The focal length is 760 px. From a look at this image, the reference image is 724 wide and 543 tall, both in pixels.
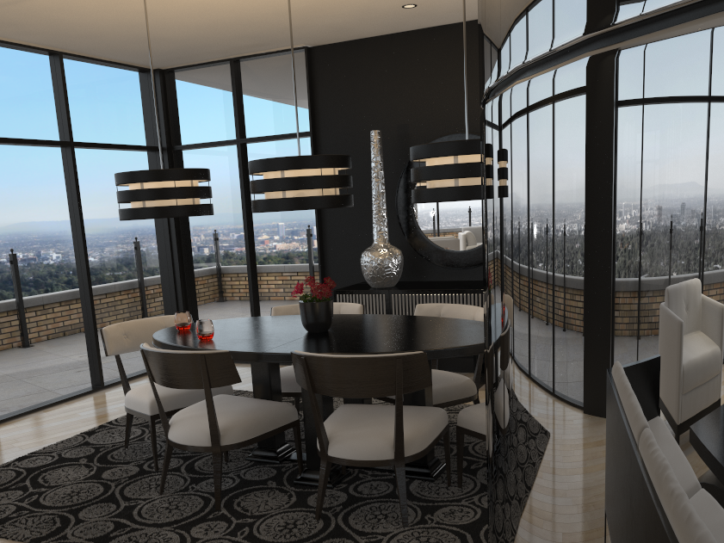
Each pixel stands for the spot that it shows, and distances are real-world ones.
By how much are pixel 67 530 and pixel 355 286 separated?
3318 millimetres

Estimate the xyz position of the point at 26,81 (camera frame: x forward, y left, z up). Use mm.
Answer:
(5884, 2539, 1428)

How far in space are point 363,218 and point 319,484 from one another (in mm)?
3478

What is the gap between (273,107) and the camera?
6.81m

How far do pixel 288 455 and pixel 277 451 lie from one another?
0.26 ft

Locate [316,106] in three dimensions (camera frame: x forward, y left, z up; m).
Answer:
(6.65, 0.39, 1.39)

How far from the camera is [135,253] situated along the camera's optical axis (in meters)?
6.89

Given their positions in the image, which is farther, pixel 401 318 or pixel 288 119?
pixel 288 119

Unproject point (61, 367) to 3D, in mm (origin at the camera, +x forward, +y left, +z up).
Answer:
(6040, 2436, -776)

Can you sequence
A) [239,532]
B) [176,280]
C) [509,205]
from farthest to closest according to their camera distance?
[176,280] > [239,532] > [509,205]

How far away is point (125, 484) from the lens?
3971 mm

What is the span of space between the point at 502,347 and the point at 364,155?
6202 millimetres

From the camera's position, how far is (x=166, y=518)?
11.4 feet

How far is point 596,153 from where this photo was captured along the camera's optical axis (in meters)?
0.28

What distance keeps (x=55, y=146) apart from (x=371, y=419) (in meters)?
3.96

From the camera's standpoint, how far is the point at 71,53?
6.24 m

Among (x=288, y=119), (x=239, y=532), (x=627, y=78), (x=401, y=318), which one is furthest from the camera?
(x=288, y=119)

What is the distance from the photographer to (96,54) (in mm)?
6360

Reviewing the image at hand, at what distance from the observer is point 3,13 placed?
496 cm

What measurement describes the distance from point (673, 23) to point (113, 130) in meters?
6.92

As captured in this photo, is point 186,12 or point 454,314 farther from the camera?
point 186,12

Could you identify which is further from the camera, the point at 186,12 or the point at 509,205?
the point at 186,12

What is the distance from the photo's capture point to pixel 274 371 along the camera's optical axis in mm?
4254
